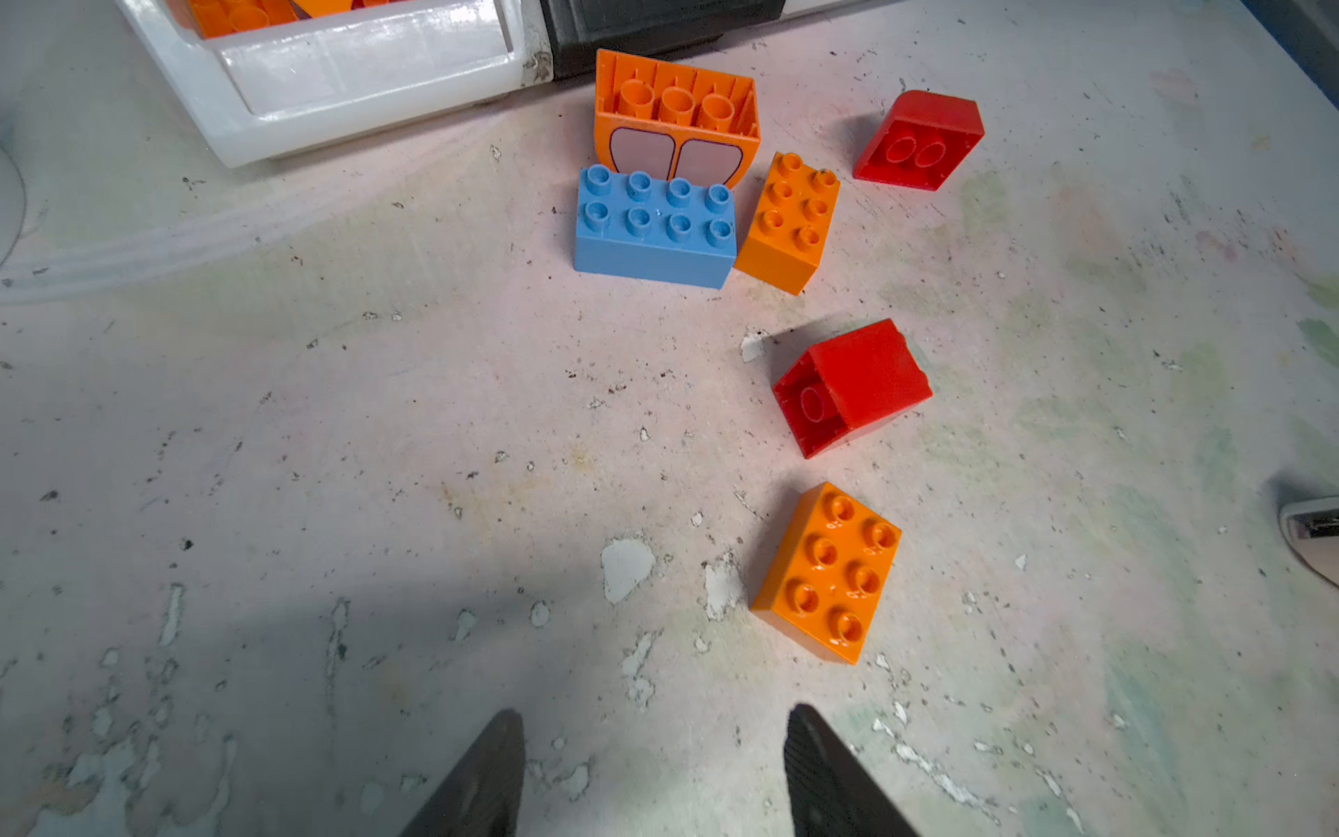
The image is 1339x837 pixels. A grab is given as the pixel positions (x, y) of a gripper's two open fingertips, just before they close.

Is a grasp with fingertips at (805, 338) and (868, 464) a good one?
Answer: Yes

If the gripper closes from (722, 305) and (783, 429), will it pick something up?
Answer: No

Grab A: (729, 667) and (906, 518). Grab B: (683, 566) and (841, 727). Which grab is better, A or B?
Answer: A

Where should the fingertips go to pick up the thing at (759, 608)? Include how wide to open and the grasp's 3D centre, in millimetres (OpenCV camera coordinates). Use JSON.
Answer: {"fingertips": [[754, 527], [882, 616]], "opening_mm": 55, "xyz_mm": [59, 42, 169]}

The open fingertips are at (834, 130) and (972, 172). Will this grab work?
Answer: Yes

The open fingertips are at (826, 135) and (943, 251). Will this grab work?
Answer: No

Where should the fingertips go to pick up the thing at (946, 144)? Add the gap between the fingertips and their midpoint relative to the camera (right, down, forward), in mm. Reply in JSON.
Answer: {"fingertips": [[848, 141], [958, 173]], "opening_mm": 62, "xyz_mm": [127, -138, 238]}

